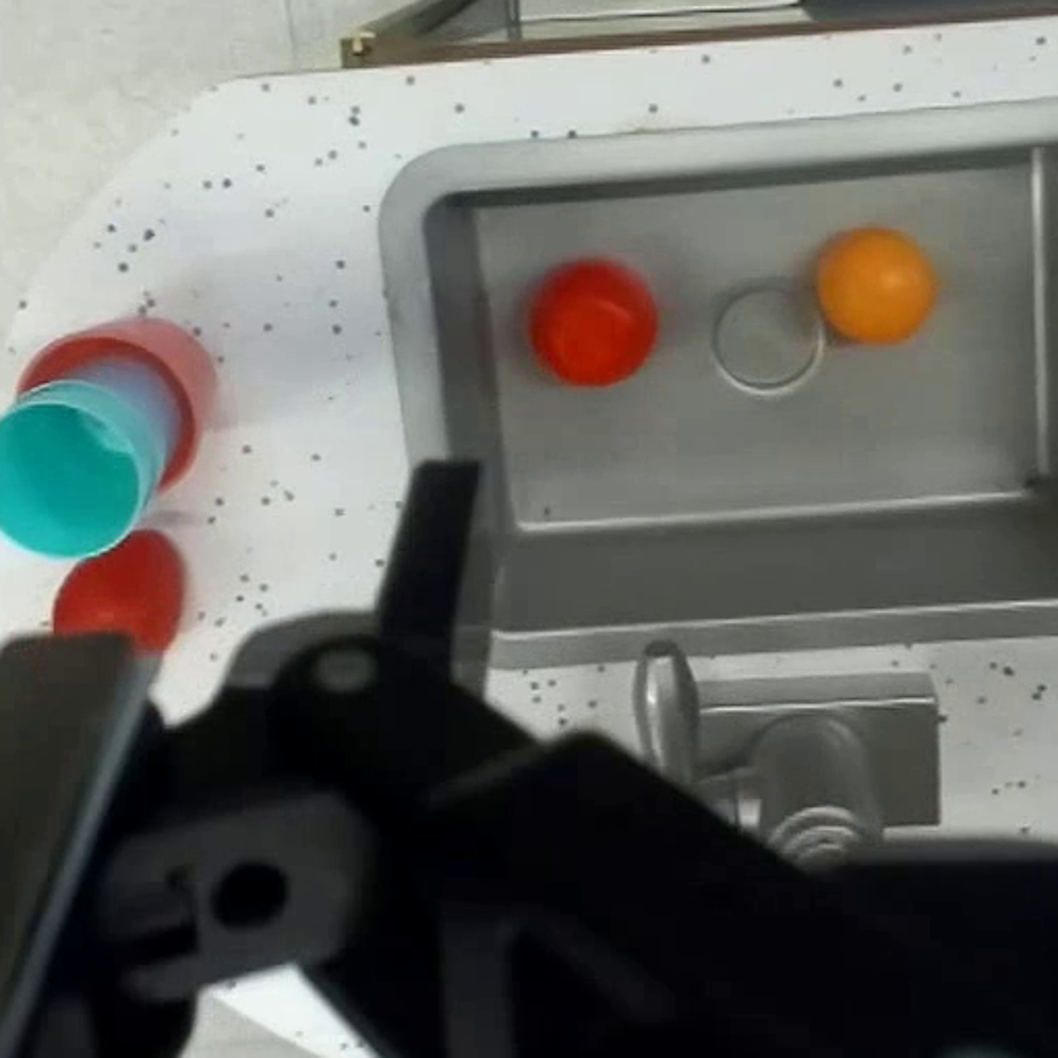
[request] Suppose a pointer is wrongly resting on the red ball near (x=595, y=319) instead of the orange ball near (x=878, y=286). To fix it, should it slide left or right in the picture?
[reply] Right
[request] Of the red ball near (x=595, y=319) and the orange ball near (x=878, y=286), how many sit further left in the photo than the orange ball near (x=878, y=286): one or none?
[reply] One
